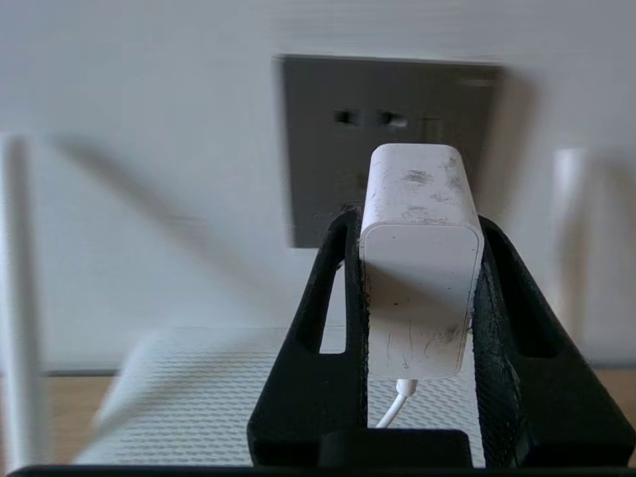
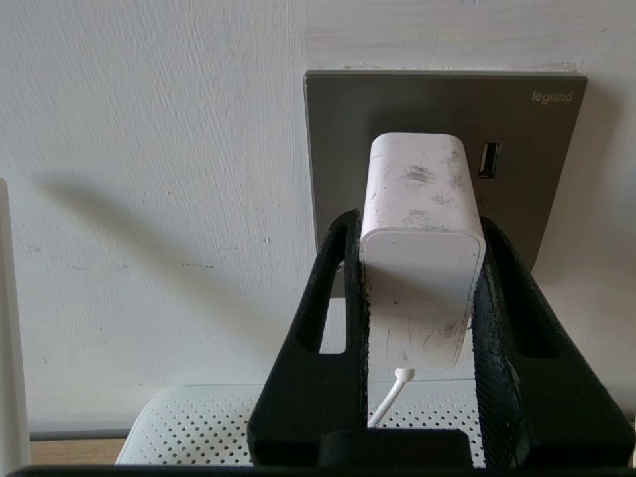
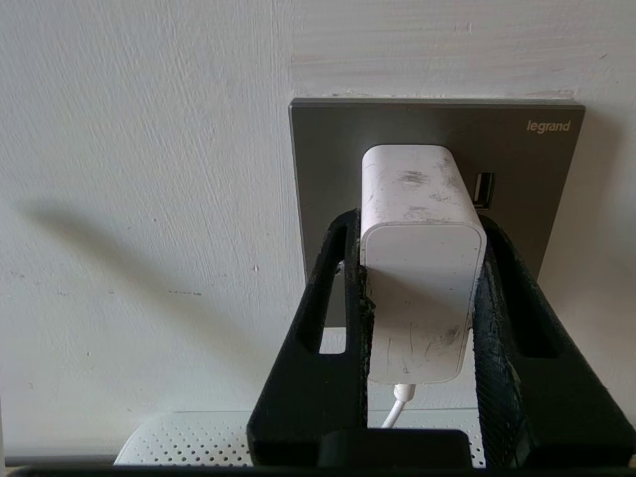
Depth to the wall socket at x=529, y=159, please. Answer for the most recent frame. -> I'd estimate 13.8 centimetres.
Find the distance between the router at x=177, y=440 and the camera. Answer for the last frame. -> 19.5 centimetres, roughly.
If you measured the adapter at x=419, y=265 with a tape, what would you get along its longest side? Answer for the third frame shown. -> around 7.0 centimetres
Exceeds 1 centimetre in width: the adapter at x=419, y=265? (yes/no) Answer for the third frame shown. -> Yes
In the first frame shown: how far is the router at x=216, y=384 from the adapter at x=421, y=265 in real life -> It's about 15.6 centimetres.
